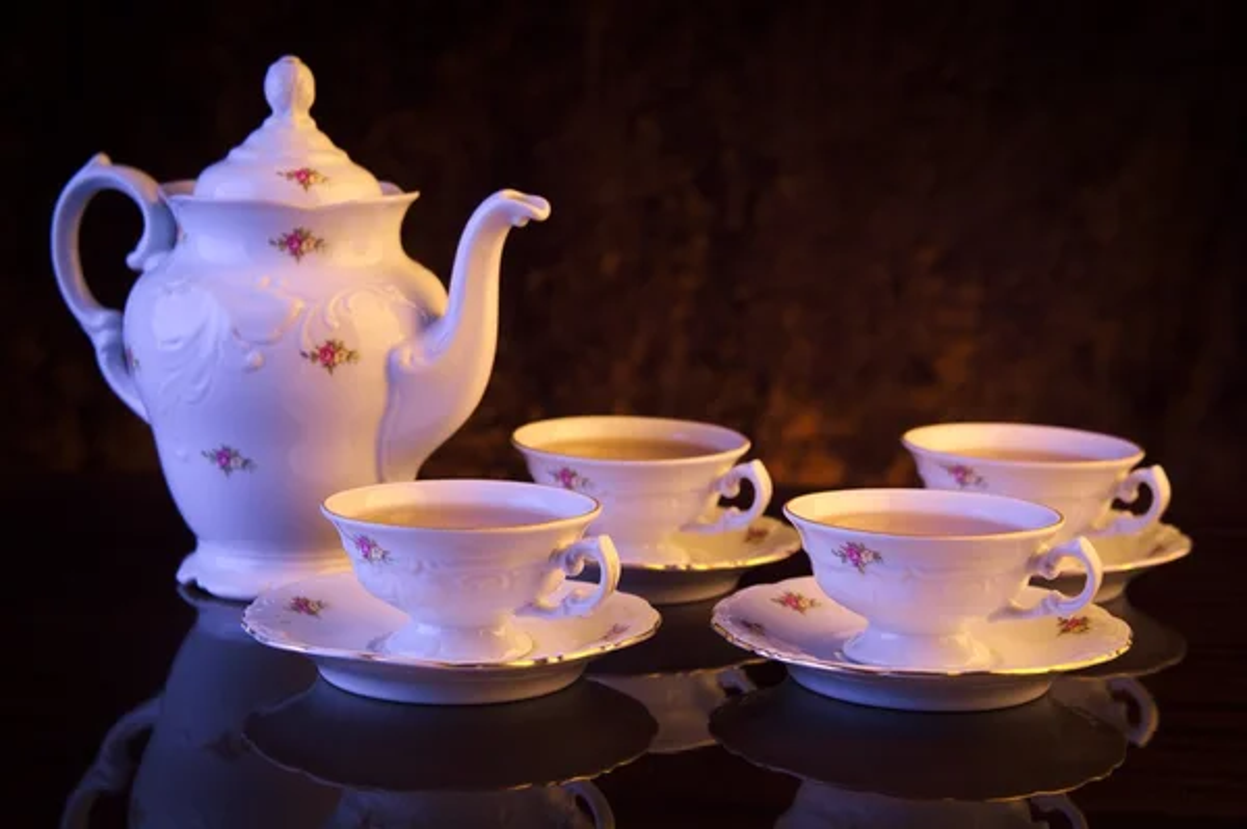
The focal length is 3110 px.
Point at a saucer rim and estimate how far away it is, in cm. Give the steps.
Pixel: (441, 663)
Edges: (242, 626), (653, 634)
Size in pixels = √((653 − 242)² + (634 − 626)²) = 411 px
Physical size ≈ 15.4 cm
Distance from the camera = focal length × physical size ÷ size in pixels = 3110 × 15.4 ÷ 411 = 116.5 cm
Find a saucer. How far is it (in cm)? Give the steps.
Pixel: (431, 682)
Edges: (248, 632), (647, 636)
Size in pixels = √((647 − 248)² + (636 − 632)²) = 399 px
Physical size ≈ 15.3 cm
Distance from the camera = focal length × physical size ÷ size in pixels = 3110 × 15.3 ÷ 399 = 119.3 cm
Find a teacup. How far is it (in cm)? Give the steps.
Pixel: (934, 568)
Edges: (809, 555), (1100, 576)
Size in pixels = √((1100 − 809)² + (576 − 555)²) = 292 px
Physical size ≈ 11.0 cm
Distance from the camera = focal length × physical size ÷ size in pixels = 3110 × 11.0 ÷ 292 = 117.2 cm
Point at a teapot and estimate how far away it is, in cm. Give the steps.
Pixel: (285, 335)
Edges: (273, 584), (298, 61)
Size in pixels = √((298 − 273)² + (584 − 61)²) = 524 px
Physical size ≈ 22.1 cm
Distance from the camera = focal length × physical size ÷ size in pixels = 3110 × 22.1 ÷ 524 = 131.2 cm
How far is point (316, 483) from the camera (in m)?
1.312
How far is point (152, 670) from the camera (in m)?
1.223
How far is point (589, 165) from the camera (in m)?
1.619
